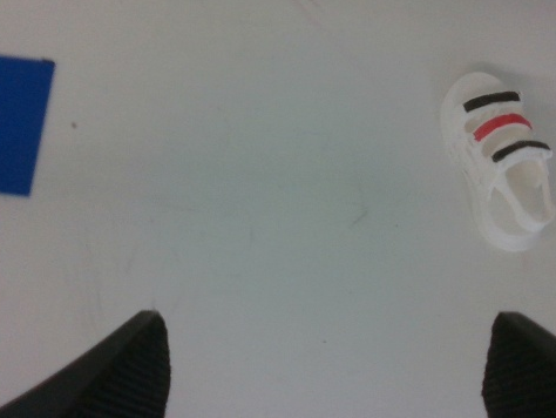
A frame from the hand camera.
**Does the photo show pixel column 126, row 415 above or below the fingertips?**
Pixel column 126, row 415 appears below the fingertips in the photo.

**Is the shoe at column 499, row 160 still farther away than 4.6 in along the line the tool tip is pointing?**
Yes

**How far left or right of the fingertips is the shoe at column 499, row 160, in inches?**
Centering the tool tip on the shoe at column 499, row 160 calls for a sideways translation of 4.8 in right.

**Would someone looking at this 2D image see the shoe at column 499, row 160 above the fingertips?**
Yes.

